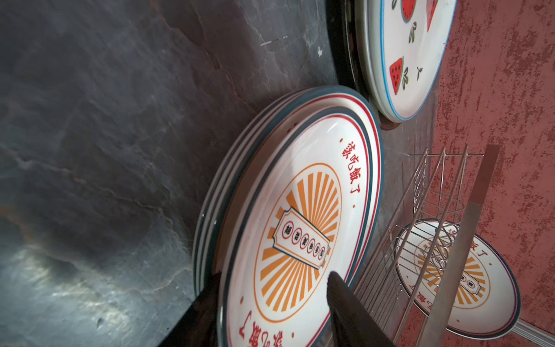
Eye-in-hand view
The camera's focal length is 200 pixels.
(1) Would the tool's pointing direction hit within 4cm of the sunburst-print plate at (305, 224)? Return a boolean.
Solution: True
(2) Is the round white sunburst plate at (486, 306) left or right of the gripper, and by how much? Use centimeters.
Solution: right: 34.5
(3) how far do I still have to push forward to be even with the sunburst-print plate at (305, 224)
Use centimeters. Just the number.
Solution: 5.6
